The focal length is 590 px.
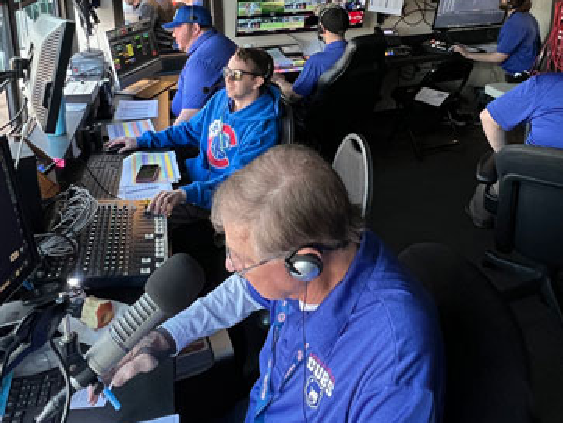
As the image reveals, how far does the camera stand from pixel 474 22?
17.0 ft

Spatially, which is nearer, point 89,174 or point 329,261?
point 329,261

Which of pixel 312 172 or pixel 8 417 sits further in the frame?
pixel 8 417

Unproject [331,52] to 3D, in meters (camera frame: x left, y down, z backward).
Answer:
(-0.31, -0.99, -3.55)

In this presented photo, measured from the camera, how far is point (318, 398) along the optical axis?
1.01 metres

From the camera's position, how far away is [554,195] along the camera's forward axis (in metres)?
2.16

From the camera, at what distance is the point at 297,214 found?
3.06 ft

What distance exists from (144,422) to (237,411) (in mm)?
376

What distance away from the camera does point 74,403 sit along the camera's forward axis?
1197 mm

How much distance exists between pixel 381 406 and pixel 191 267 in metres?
0.38

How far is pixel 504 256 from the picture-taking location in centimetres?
292

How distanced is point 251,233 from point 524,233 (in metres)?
1.69

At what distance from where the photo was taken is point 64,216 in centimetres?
168

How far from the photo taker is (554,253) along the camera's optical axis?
226cm

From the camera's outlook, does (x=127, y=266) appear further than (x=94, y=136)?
No

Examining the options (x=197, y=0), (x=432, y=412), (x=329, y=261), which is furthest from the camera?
(x=197, y=0)

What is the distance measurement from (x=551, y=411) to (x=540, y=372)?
0.67 ft

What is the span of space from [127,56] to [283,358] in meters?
2.80

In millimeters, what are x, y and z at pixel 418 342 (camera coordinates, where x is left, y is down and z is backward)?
(-202, 188, -866)

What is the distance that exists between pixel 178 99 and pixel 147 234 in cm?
168

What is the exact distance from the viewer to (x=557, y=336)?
2476 mm

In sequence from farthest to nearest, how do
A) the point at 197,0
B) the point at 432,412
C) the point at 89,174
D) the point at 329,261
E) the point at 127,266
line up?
1. the point at 197,0
2. the point at 89,174
3. the point at 127,266
4. the point at 329,261
5. the point at 432,412

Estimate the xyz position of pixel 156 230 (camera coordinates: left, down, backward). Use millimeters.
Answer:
(354, 48, -1734)
